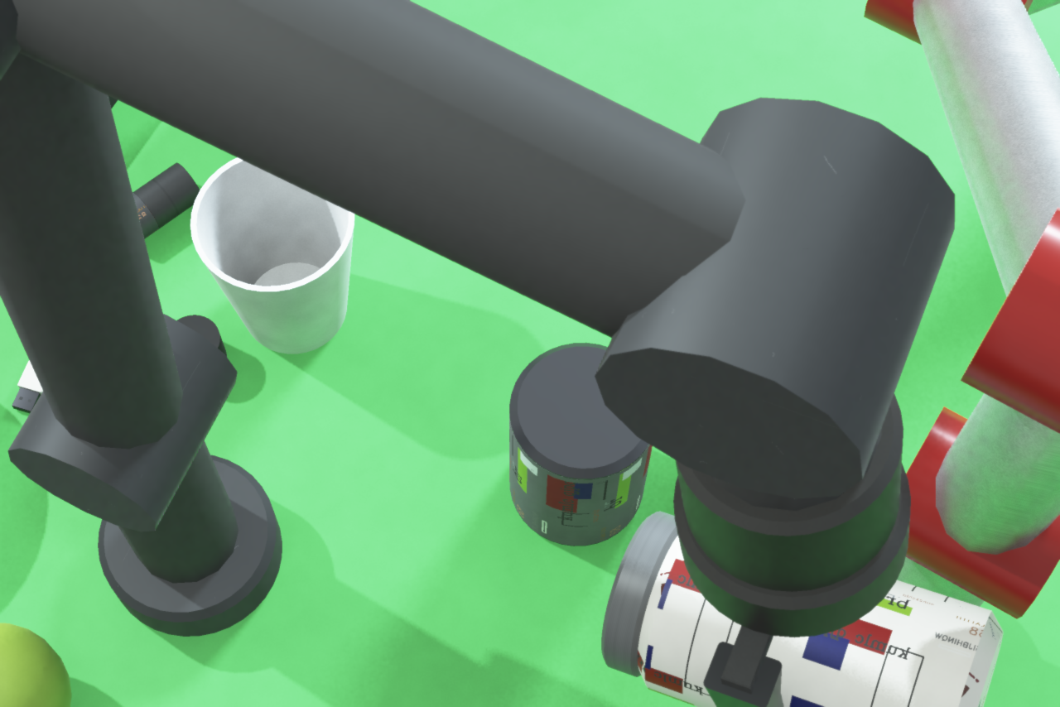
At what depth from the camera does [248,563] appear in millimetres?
905

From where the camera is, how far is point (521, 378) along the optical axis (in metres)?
0.871

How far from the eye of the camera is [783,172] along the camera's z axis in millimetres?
428

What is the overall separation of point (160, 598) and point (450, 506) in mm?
164

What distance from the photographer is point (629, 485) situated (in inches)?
34.84

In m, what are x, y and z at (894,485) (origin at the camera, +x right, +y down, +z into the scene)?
(0.107, 0.039, 0.511)

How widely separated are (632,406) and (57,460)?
0.355m

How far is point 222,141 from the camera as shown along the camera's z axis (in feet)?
1.420

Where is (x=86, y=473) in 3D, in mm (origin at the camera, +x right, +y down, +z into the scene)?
(-184, 50, 723)

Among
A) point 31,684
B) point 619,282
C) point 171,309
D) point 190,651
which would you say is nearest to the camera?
point 619,282

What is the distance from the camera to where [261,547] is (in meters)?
0.909

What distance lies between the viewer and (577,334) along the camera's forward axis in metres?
1.002

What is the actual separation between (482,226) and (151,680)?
1.845 ft

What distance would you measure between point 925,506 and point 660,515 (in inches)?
4.75

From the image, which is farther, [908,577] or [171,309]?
[171,309]

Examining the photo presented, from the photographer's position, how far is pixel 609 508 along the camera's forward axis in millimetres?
898
